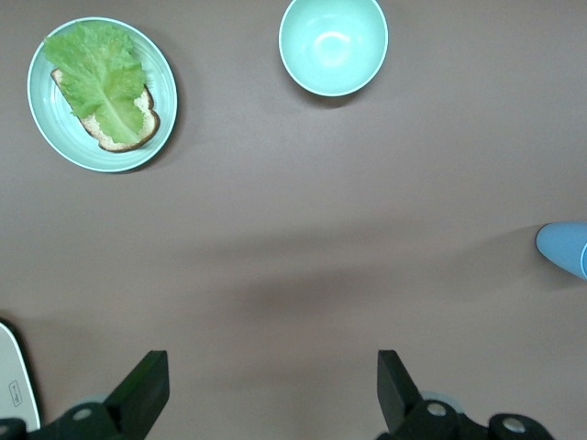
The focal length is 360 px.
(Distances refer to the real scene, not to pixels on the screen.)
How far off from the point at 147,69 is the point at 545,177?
59.2 centimetres

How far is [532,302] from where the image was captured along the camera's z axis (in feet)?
1.816

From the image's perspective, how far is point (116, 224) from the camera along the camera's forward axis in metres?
0.529

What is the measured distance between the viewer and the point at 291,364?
1.865ft

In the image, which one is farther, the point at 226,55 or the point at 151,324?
the point at 151,324

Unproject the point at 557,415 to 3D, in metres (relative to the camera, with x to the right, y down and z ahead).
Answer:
(0.434, 0.319, 0.587)

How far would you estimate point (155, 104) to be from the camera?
19.47 inches

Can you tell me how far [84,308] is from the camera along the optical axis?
1.807 feet

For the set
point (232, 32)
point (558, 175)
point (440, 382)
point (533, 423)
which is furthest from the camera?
point (440, 382)

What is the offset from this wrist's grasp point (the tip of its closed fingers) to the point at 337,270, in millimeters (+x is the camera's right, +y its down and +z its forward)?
(74, 9, 378)

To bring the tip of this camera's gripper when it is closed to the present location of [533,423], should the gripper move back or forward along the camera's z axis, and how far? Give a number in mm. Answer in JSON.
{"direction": "back", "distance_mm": 70}

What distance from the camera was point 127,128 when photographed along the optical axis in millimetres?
469

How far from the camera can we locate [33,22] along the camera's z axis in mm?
482

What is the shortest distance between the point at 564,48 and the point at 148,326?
0.732m

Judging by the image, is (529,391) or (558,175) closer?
(558,175)

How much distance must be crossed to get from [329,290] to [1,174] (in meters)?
0.514

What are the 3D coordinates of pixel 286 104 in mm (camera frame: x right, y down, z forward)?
(-14, -170, 501)

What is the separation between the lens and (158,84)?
0.489 m

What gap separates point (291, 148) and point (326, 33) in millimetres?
160

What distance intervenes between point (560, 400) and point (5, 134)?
0.955m

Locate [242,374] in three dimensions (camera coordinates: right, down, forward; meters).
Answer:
(-0.087, 0.243, 0.571)

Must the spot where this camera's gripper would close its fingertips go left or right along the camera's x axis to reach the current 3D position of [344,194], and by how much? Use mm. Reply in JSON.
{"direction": "right", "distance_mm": 81}

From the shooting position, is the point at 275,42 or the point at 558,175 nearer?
the point at 275,42

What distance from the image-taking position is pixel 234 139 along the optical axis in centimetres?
50.9

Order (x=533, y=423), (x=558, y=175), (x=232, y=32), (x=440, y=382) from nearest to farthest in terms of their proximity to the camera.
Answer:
(x=533, y=423)
(x=232, y=32)
(x=558, y=175)
(x=440, y=382)

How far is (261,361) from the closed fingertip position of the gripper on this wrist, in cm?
43.5

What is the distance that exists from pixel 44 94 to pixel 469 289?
2.223 ft
